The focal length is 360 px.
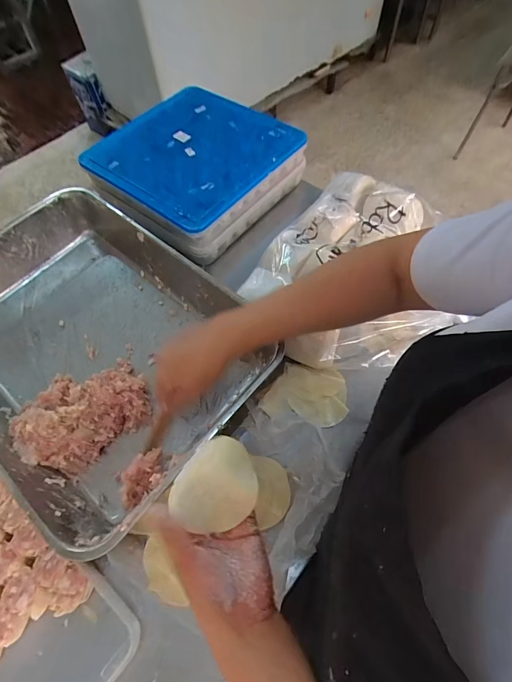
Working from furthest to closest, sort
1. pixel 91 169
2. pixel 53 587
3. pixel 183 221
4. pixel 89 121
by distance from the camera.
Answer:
pixel 89 121
pixel 91 169
pixel 183 221
pixel 53 587

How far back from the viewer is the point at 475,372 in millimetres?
219

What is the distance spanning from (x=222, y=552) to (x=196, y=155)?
0.603 metres

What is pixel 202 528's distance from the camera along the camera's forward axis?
0.325 m

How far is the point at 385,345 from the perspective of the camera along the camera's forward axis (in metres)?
0.469

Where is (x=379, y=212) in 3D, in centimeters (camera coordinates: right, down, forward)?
(18.2, -19.0, 52.7)

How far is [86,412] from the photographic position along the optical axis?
0.447 m

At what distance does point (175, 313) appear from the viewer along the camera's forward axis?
55.0cm

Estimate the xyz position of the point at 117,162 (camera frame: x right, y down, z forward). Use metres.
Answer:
(-0.237, -0.306, 0.614)

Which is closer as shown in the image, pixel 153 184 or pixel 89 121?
pixel 153 184

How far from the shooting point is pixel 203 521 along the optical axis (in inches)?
12.82

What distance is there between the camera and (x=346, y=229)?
0.526 m

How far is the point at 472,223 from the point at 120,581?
0.491 meters

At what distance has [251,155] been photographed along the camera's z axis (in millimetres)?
607

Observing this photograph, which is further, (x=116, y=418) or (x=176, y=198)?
(x=176, y=198)

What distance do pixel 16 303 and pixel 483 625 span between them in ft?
2.257

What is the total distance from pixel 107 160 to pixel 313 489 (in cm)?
61.1

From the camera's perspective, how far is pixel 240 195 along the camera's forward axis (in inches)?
22.76

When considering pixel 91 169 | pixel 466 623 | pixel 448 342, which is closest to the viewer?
pixel 466 623

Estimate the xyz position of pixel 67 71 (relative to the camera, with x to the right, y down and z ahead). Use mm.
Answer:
(-1062, -1522, 2018)

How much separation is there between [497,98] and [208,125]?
2.029 metres

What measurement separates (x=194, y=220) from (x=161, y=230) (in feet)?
0.309

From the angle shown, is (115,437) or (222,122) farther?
(222,122)
